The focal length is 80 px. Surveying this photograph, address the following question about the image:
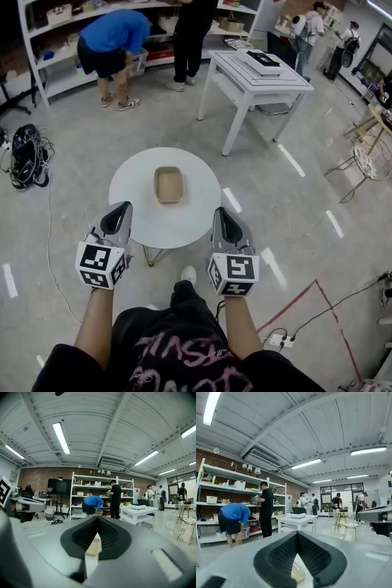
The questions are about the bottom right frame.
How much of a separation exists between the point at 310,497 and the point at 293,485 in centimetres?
218.5

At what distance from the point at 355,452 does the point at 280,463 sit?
9.529 feet

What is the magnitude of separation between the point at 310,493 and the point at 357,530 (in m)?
4.627

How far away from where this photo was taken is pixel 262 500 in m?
1.827

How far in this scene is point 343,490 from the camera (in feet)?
17.693

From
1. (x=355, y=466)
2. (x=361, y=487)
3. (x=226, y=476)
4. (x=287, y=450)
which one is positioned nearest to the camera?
(x=226, y=476)

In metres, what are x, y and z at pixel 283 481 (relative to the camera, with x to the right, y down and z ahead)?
(-0.586, -0.475, 4.410)

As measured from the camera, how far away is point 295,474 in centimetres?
470.2

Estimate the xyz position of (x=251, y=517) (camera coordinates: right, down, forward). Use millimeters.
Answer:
(-1297, 847, 2095)

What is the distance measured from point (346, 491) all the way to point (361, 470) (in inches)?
88.76

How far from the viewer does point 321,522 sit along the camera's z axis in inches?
150.58

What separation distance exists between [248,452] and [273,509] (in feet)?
8.608

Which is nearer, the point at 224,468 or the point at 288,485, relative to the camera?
the point at 224,468

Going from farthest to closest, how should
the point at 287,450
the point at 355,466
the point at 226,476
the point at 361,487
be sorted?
the point at 361,487, the point at 355,466, the point at 287,450, the point at 226,476

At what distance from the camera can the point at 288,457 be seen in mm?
3010

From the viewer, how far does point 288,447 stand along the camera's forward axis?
2426mm

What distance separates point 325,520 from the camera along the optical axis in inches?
178.00

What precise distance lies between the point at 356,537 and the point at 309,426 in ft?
11.122

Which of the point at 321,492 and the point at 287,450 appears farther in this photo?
the point at 321,492

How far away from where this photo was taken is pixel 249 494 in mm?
2546

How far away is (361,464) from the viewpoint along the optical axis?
3142 mm

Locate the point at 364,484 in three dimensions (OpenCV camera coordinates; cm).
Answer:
(545.3, -54.1, 470.1)
